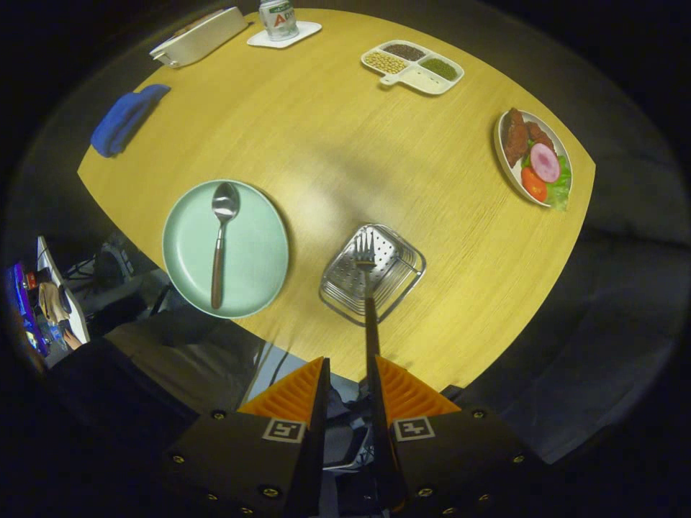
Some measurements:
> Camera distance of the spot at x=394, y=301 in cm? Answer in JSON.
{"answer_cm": 32.1}
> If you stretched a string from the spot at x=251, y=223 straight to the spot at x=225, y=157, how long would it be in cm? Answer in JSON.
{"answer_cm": 13.9}
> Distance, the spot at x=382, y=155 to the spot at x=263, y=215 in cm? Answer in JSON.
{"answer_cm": 18.6}
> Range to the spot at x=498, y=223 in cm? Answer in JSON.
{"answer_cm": 29.4}
